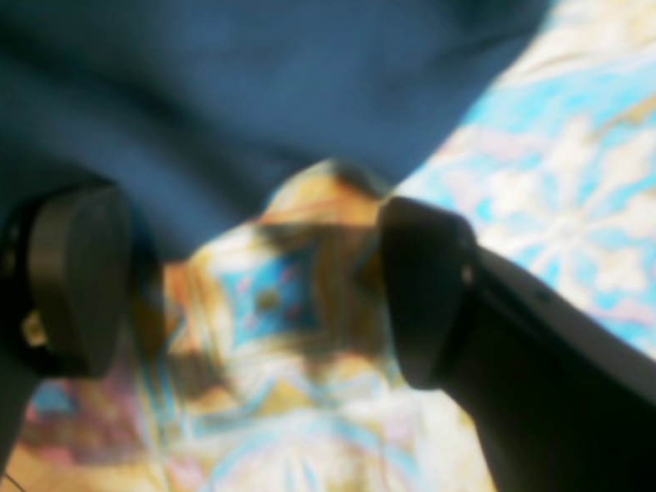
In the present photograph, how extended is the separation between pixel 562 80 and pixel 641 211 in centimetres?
4.7

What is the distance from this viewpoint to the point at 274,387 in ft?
0.50

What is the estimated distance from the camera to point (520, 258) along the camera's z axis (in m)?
0.15

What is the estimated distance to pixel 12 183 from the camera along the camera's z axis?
0.381 ft

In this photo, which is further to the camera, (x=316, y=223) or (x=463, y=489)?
(x=463, y=489)

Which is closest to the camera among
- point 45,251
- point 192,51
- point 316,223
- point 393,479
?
point 45,251

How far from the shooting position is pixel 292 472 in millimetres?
161

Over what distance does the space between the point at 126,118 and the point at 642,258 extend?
15.9 centimetres

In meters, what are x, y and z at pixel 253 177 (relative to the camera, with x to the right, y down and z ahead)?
(-0.022, -0.020, 0.129)

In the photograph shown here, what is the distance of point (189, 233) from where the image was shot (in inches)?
5.09

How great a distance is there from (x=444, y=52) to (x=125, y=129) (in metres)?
0.09

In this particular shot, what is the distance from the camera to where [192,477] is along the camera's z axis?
0.513 ft

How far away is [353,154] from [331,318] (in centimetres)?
5.1

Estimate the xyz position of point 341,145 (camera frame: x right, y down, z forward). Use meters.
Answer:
(0.003, -0.028, 0.131)

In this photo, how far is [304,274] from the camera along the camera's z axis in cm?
14.1

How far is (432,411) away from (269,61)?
0.12m

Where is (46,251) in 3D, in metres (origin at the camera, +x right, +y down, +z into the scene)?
(-0.047, 0.001, 0.069)

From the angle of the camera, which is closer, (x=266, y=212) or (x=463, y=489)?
(x=266, y=212)

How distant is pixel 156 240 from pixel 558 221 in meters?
0.12

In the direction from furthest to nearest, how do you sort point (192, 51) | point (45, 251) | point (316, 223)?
1. point (316, 223)
2. point (192, 51)
3. point (45, 251)

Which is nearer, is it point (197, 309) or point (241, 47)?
point (241, 47)

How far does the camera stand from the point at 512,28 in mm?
131

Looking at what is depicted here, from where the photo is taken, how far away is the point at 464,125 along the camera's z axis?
137 millimetres
